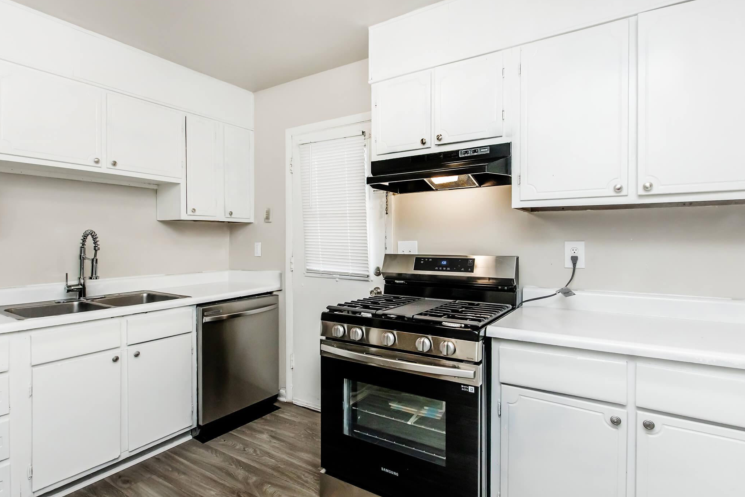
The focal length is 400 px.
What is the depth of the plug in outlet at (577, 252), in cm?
210.7
